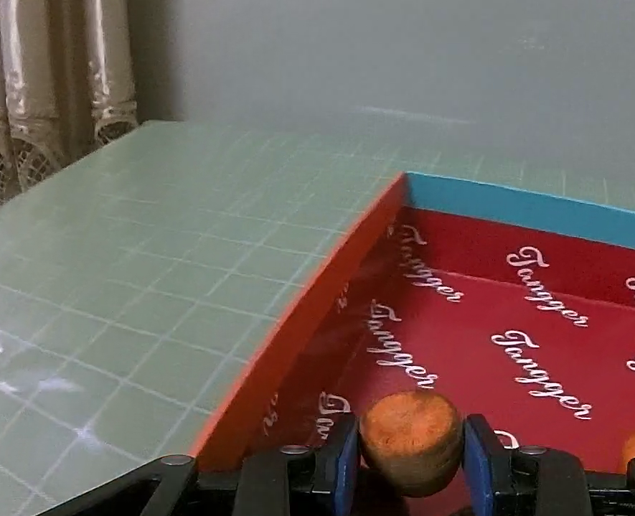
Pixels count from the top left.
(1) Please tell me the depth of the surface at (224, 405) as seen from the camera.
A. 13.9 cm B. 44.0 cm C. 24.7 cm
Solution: A. 13.9 cm
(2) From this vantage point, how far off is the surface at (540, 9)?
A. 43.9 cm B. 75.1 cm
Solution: A. 43.9 cm
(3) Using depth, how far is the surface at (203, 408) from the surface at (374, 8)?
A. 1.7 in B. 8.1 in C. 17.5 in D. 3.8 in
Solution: C. 17.5 in
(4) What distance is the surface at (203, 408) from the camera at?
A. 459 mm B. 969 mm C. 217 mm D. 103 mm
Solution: C. 217 mm
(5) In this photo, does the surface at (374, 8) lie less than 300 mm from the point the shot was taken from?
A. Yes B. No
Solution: B. No
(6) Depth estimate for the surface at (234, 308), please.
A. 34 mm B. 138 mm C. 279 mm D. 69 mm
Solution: C. 279 mm
